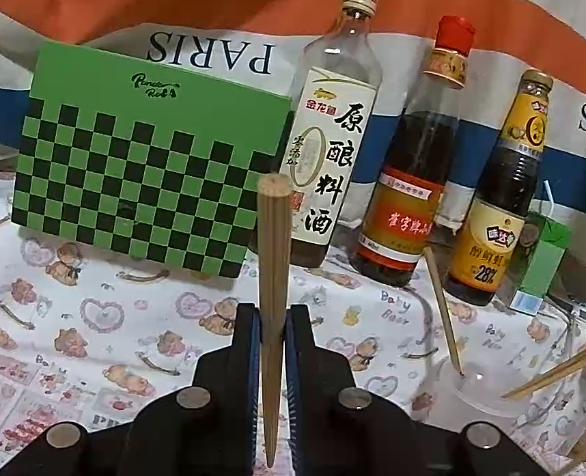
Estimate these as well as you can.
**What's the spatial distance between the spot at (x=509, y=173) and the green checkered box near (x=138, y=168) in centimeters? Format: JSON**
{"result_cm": 33.1}

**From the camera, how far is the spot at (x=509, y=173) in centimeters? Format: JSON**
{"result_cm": 36.7}

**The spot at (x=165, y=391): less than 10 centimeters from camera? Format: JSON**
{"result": false}

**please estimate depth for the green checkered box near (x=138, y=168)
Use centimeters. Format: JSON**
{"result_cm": 25.7}

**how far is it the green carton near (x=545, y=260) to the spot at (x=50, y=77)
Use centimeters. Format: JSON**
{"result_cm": 48.4}

